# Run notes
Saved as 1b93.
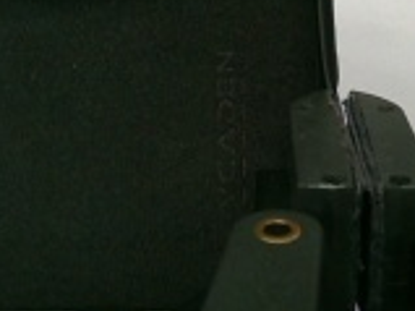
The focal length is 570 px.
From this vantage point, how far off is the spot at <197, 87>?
10.1 cm

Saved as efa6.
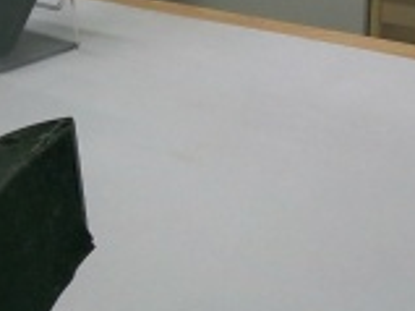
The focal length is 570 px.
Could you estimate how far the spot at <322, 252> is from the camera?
24.2 cm

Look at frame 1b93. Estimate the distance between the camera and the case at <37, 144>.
11.0 cm

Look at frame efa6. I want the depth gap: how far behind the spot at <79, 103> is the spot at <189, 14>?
19.6 cm

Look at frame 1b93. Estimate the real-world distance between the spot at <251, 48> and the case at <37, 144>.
4.3 cm

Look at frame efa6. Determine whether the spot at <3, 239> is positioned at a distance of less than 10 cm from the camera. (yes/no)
Yes

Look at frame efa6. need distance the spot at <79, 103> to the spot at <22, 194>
32.3 cm

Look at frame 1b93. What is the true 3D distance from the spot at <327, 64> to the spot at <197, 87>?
2.3 cm

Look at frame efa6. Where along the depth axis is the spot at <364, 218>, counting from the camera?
26.0 cm

